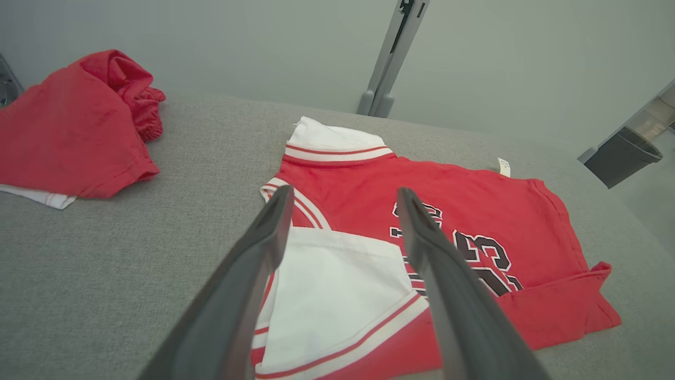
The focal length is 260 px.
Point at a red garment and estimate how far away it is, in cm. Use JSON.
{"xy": [78, 124], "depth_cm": 23.2}
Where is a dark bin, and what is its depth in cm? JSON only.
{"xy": [624, 154], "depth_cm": 100.9}
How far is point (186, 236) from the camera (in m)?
0.242
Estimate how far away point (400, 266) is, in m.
0.250
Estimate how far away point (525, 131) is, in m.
0.988
